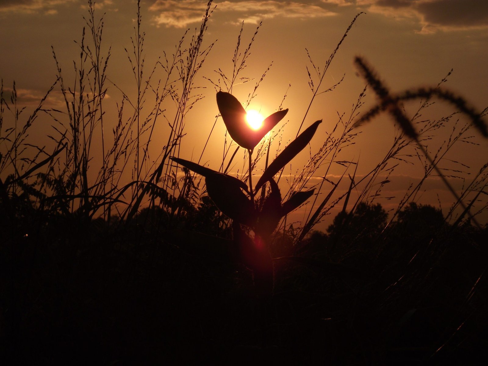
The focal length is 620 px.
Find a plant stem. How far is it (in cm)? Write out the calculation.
Pixel: (251, 175)
Opposite edges: (249, 148), (252, 203)
Span in pixels = √((252 - 249)² + (203 - 148)²) = 55 px
Real span ≈ 9.2 cm
Depth = focal length · real span / span in pixels = 620 · 9.2 / 55 = 103.7 cm
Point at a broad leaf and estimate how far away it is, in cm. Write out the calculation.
Pixel: (206, 170)
Opposite edges: (169, 158), (248, 189)
Span in pixels = √((248 - 169)² + (189 - 158)²) = 85 px
Real span ≈ 13.8 cm
Depth = focal length · real span / span in pixels = 620 · 13.8 / 85 = 100.7 cm
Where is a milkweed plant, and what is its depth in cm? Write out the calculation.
Pixel: (245, 195)
Opposite edges: (231, 94), (261, 295)
Span in pixels = √((261 - 231)² + (295 - 94)²) = 203 px
Real span ≈ 33.7 cm
Depth = focal length · real span / span in pixels = 620 · 33.7 / 203 = 102.9 cm
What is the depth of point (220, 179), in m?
1.016
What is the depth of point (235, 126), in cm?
104.5
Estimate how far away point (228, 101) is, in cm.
104.1
